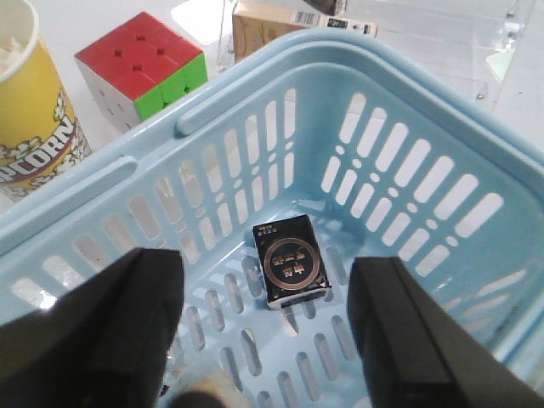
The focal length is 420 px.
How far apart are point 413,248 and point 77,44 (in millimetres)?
480

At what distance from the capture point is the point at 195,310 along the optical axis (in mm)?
369

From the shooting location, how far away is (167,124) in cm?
24.9

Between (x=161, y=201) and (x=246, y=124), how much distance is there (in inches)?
3.22

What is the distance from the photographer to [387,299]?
0.305ft

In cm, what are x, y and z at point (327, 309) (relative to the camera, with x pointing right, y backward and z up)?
(4.9, -37.0, -11.0)

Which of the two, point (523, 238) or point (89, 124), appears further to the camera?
point (89, 124)

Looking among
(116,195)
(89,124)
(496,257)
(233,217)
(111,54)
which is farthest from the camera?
(89,124)

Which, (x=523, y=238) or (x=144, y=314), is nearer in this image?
(x=144, y=314)

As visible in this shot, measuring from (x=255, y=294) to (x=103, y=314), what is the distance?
0.989 feet

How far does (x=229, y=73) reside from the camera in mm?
264

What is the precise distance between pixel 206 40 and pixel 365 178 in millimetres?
317

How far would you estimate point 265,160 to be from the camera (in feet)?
1.125

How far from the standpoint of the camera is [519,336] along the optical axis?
0.190 metres

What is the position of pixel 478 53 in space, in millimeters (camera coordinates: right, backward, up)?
(272, -557, 174)

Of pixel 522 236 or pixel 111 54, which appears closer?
pixel 522 236

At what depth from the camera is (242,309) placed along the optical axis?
1.213 feet

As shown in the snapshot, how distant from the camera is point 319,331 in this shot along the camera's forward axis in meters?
0.361

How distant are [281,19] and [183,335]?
0.329 metres

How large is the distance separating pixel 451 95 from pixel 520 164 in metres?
0.057

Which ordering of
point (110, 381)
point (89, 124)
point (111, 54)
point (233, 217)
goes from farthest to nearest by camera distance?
point (89, 124) → point (111, 54) → point (233, 217) → point (110, 381)

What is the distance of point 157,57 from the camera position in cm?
40.7

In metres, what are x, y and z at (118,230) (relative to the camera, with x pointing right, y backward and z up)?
(-0.098, -0.267, -0.029)
